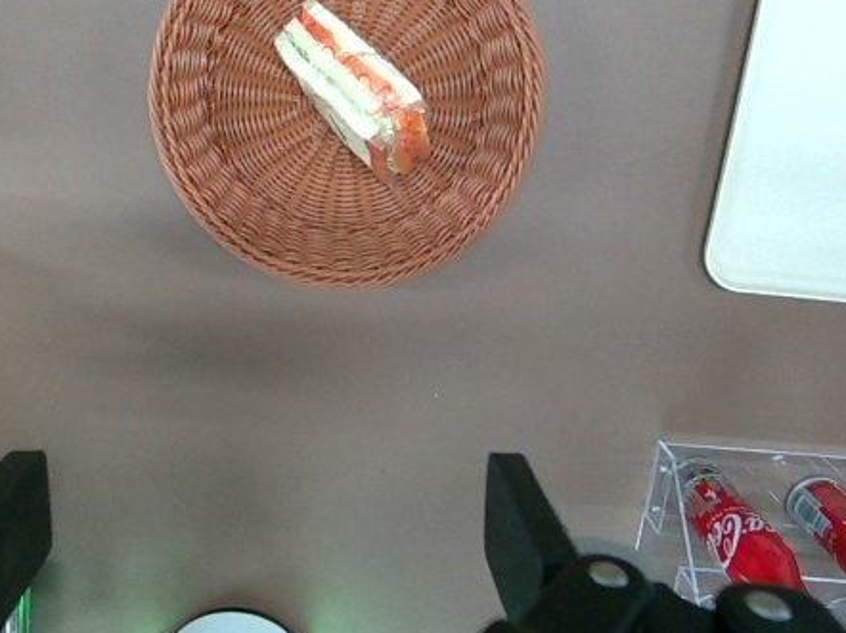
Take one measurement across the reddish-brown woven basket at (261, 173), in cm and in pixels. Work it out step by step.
True span ≈ 28.8 cm
Opposite edges: (152, 87), (542, 87)
Span in the image = 542 − 152 = 390 px
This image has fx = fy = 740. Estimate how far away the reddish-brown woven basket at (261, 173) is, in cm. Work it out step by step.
Distance from the camera = focal length × true span ÷ span in the image = 740 × 28.8 ÷ 390 = 54.6 cm
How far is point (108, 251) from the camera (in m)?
0.64
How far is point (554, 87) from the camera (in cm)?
59.6
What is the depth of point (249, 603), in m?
0.72
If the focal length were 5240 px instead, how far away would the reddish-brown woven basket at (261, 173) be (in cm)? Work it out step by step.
Distance from the camera = focal length × true span ÷ span in the image = 5240 × 28.8 ÷ 390 = 387.0 cm
